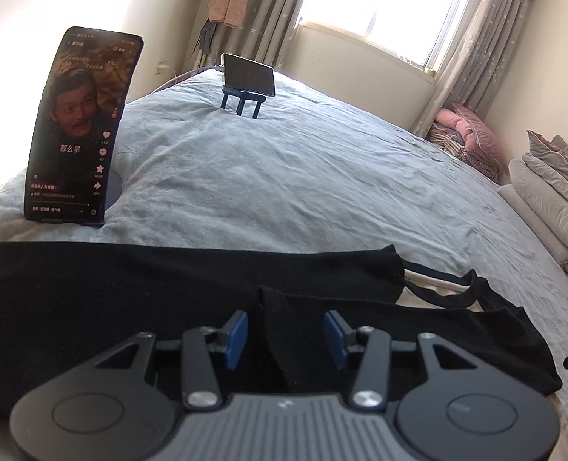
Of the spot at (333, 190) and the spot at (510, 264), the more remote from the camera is the spot at (510, 264).
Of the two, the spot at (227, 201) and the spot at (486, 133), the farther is the spot at (486, 133).
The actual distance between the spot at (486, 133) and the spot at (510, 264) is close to one hundred seventy-eight centimetres.
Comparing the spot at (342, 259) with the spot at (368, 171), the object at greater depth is the spot at (368, 171).
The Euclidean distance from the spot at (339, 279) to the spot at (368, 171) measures thirty-three centimetres.
